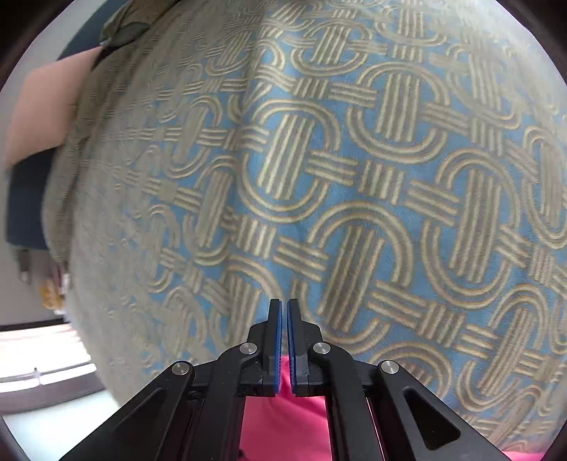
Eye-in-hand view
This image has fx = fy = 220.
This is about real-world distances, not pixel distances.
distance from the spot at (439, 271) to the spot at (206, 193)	17.8 centimetres.
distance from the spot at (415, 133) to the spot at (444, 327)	11.9 centimetres.
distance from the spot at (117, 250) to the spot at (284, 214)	25.6 centimetres.
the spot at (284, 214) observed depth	14.0 centimetres.
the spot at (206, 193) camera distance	17.1 centimetres.
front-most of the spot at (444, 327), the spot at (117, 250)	The spot at (444, 327).
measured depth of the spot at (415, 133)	10.5 centimetres.
